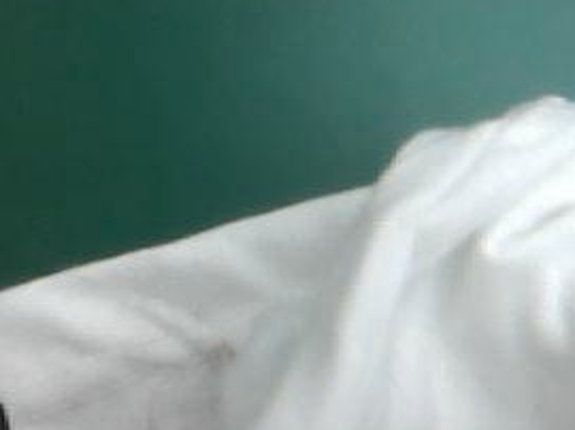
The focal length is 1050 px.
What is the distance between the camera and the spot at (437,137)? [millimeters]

About 161 millimeters.

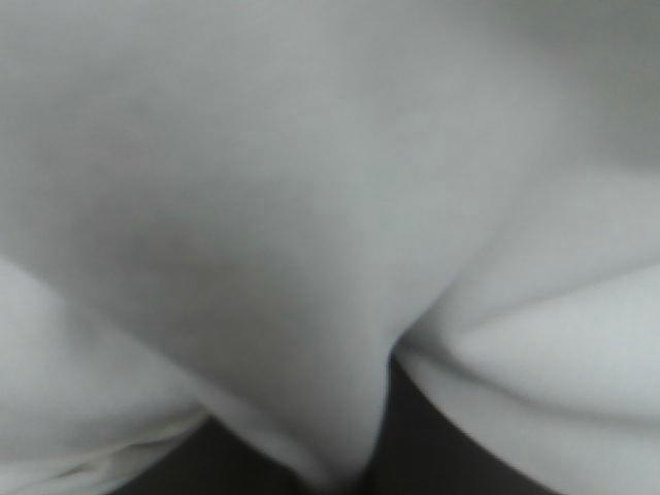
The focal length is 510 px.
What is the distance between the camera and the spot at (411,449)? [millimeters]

About 68 millimeters.

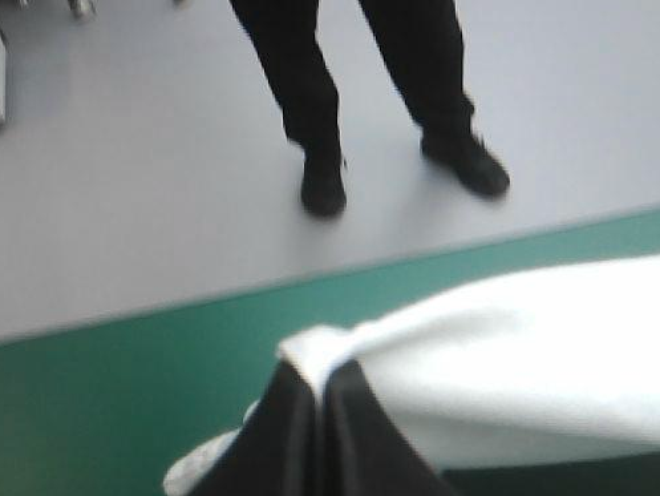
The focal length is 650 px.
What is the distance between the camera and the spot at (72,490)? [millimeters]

About 420 millimeters.

